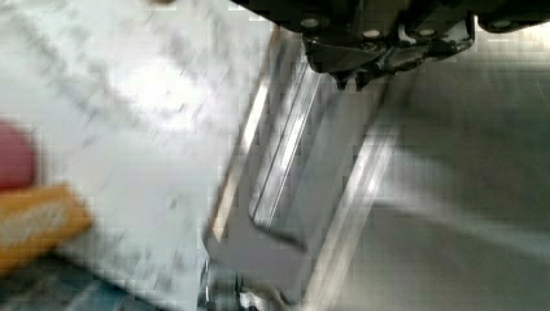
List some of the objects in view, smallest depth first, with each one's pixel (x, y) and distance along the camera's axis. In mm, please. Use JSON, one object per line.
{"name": "orange box", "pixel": [35, 220], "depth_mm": 330}
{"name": "red round object", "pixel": [17, 157], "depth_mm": 372}
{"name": "blue checkered cloth", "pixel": [51, 283], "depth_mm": 383}

